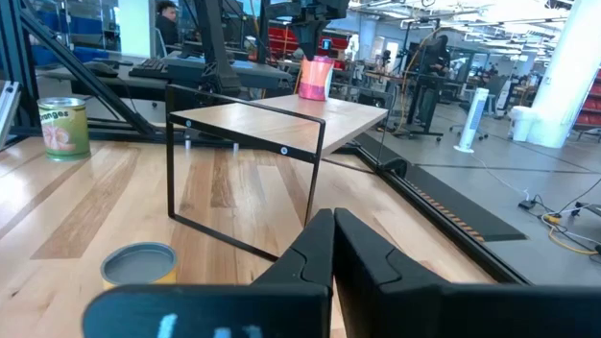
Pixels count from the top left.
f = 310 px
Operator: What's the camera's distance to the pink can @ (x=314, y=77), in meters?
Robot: 0.621 meters
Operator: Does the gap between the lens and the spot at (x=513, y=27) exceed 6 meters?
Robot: No
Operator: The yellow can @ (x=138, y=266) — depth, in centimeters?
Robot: 29.8 centimeters
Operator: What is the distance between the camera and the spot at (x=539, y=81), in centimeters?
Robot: 398.7 centimeters
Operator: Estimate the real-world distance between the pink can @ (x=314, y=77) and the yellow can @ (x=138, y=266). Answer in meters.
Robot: 0.463 meters
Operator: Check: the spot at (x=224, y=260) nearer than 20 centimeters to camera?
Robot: No
